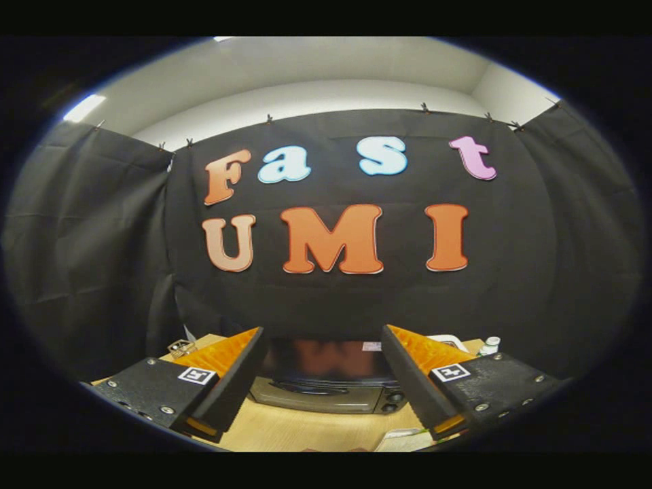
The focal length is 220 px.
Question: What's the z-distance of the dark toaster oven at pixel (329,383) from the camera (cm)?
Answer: ~37.3 centimetres.

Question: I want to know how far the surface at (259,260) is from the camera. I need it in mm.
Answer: ~822 millimetres.

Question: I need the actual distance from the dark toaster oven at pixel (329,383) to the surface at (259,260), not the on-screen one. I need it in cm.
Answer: ~57.9 centimetres.

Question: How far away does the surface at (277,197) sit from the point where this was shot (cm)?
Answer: ~80.1 centimetres.

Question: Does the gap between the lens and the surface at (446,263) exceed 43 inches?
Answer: No.

